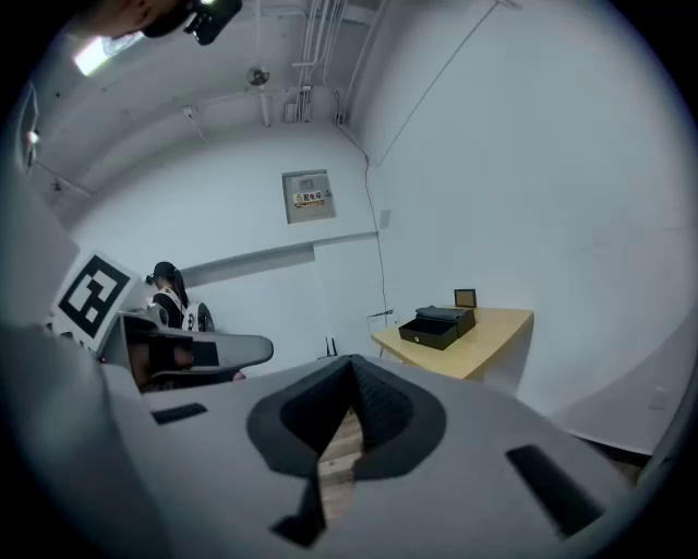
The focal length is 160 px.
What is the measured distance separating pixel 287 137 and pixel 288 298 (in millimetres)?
1767

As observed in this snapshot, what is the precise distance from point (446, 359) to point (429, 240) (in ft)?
2.874

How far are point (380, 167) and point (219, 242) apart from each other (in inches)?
65.41

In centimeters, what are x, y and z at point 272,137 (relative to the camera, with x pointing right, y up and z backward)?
(-86.4, 154.1, -142.2)

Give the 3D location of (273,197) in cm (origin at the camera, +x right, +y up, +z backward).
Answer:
(-71.0, 72.3, -137.2)

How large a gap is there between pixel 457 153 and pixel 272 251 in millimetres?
1570

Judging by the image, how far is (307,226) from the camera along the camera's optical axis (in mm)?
1413

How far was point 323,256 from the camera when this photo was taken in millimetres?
1474

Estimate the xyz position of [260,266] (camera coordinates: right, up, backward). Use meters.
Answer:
(-0.826, 0.070, -1.412)

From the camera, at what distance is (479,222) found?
714 mm

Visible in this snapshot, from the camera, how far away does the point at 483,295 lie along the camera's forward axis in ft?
2.516

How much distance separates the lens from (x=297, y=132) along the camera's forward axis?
149.0cm

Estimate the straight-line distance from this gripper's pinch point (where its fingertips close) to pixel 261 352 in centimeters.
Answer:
8.5

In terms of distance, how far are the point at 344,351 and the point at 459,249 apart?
49.16 inches

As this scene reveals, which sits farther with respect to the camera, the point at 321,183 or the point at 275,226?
the point at 321,183

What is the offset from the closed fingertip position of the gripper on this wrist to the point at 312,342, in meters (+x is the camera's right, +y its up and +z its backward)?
(-0.335, -0.577, -1.336)

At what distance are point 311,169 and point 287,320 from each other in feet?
4.906

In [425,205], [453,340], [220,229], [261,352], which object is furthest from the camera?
[220,229]

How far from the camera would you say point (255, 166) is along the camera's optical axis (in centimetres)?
135.7

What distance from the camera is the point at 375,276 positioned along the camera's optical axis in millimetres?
1576

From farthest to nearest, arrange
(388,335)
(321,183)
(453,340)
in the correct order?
(321,183) → (388,335) → (453,340)

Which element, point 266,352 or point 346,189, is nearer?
point 266,352

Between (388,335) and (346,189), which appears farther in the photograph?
(346,189)

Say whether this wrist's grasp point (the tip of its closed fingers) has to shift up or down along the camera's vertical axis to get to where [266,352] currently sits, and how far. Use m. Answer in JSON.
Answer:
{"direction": "down", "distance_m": 0.022}

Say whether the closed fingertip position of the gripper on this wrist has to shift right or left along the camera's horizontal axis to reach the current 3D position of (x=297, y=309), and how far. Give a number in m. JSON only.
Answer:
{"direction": "left", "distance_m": 0.470}

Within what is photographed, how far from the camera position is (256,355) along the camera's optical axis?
0.132 meters

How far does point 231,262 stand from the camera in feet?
4.422
